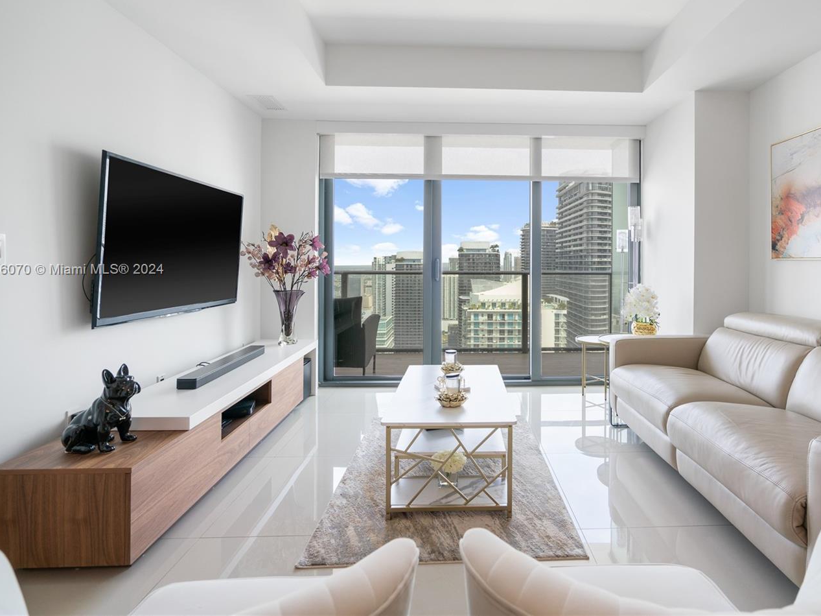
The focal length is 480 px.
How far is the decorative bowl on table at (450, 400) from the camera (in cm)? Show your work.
Edge pixels: (436, 398), (467, 398)
Physical span: about 16.1 cm
Span in the image = 467 - 436 = 31 px
Distance from the camera = focal length * physical span / span in the image = 480 * 16.1 / 31 = 249.3 cm
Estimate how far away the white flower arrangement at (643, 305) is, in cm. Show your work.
Edge pixels: (640, 283), (640, 322)
Physical span: about 31.5 cm
Span in the image = 322 - 283 = 39 px
Distance from the camera = focal length * physical span / span in the image = 480 * 31.5 / 39 = 387.7 cm
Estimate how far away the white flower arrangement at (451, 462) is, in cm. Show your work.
Edge pixels: (432, 462), (466, 462)
Physical span: about 17.3 cm
Span in the image = 466 - 432 = 34 px
Distance from the camera = focal length * physical span / span in the image = 480 * 17.3 / 34 = 244.2 cm
